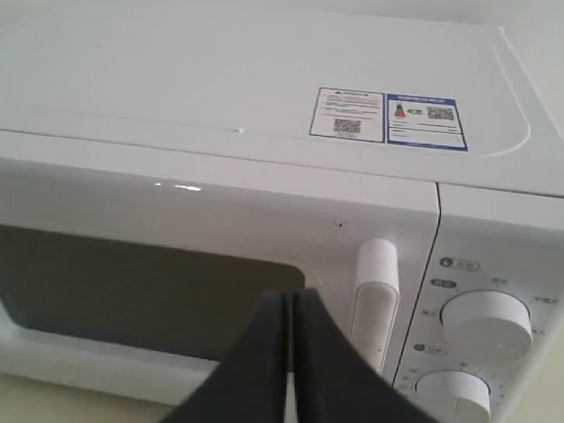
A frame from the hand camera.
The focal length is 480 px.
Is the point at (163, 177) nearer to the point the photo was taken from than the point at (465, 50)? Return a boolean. True
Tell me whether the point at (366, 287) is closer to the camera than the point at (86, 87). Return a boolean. True
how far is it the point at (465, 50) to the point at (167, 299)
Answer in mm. 303
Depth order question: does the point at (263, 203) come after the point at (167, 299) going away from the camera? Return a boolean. False
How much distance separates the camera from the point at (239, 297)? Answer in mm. 310
